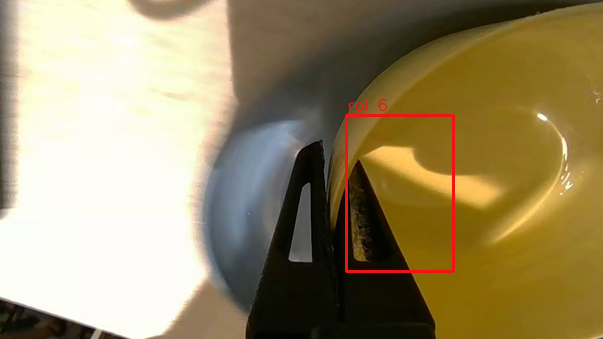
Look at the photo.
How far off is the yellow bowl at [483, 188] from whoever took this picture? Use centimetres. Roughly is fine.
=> 16cm.
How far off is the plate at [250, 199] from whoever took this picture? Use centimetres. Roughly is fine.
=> 18cm.
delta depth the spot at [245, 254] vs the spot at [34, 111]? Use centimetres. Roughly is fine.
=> 4cm.
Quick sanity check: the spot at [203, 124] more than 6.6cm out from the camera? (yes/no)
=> Yes.
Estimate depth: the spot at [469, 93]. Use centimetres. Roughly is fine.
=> 13cm.
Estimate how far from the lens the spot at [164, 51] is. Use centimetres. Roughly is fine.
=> 14cm.
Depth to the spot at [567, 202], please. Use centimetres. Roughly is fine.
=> 15cm.
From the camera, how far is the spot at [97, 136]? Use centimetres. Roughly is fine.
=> 16cm.
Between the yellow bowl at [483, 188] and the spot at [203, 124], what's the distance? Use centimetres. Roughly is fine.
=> 13cm.
